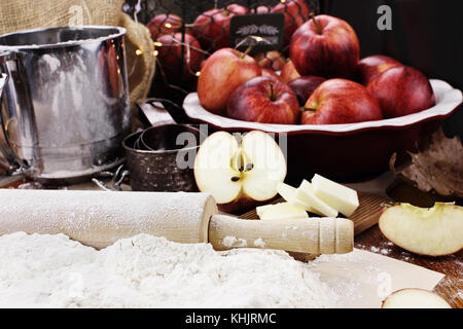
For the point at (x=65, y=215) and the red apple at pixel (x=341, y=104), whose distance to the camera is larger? red apple at pixel (x=341, y=104)
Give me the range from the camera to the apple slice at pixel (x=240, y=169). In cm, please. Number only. 70.7
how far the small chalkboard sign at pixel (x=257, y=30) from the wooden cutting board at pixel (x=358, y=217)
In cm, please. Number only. 28.0
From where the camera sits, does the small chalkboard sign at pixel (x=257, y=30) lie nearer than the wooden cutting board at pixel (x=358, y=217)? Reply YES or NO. NO
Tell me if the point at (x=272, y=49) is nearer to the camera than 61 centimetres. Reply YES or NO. NO
